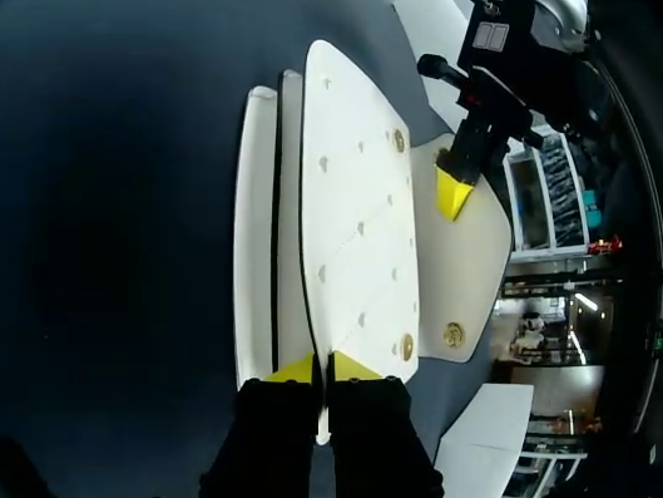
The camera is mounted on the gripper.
Operator: Which is closest to the camera between the spot at pixel 137,353 and the quilted panel at 359,207?
A. the spot at pixel 137,353
B. the quilted panel at 359,207
Robot: A. the spot at pixel 137,353
Operator: Check which of the spot at pixel 498,279 and the spot at pixel 151,359 is farther from the camera.
A. the spot at pixel 498,279
B. the spot at pixel 151,359
Robot: A. the spot at pixel 498,279
Operator: How far into the scene is the spot at pixel 306,39, counting from the camera?
A. 0.40 metres
B. 0.20 metres
Robot: B. 0.20 metres
Operator: Find the distance between the quilted panel at 359,207 and the spot at pixel 105,182.
A. 0.13 metres
B. 0.22 metres
Robot: A. 0.13 metres
Operator: Please give distance of the spot at pixel 523,174 from the spot at pixel 306,39.
A. 14.36 metres
B. 6.53 metres
C. 2.97 metres
Robot: C. 2.97 metres
Operator: Is the spot at pixel 105,182 or the spot at pixel 523,174 the nearer one?
A. the spot at pixel 105,182
B. the spot at pixel 523,174
Robot: A. the spot at pixel 105,182
